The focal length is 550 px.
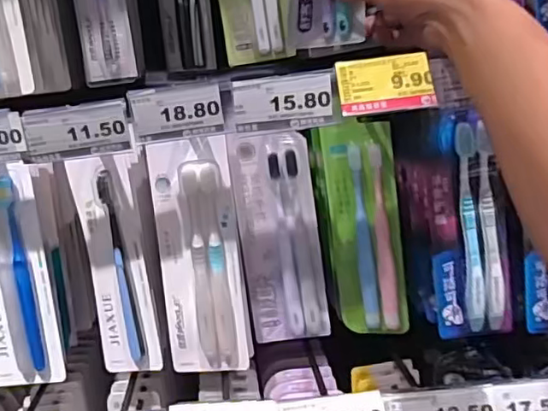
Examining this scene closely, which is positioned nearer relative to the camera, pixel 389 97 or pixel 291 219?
pixel 389 97

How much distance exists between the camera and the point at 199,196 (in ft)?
1.61

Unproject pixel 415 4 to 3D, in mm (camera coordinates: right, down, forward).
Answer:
(105, -151, 418)

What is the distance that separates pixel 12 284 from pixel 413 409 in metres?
0.36

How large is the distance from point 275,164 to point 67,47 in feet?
0.94

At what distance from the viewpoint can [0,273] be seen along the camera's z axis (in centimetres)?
47.9

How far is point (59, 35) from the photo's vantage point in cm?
56.0

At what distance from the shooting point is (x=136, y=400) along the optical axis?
1.939 feet

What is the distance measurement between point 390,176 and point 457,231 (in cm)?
7.2

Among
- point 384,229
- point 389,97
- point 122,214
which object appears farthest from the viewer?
point 384,229

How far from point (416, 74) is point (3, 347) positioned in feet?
1.43

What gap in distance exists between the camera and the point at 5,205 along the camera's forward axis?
18.14 inches

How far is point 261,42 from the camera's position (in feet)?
1.88

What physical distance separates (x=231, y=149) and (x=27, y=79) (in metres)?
0.20

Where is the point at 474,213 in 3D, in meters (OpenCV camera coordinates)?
(0.169, 0.003, 0.517)

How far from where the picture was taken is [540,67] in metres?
0.33

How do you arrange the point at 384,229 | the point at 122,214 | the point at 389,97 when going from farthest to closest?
1. the point at 384,229
2. the point at 122,214
3. the point at 389,97

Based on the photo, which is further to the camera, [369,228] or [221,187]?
[369,228]

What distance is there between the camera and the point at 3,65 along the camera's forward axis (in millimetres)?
458

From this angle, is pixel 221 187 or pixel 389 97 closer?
pixel 389 97

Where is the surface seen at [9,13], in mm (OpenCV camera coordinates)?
(-234, -171, 447)

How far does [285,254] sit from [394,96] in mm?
195

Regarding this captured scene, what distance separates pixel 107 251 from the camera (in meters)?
0.51
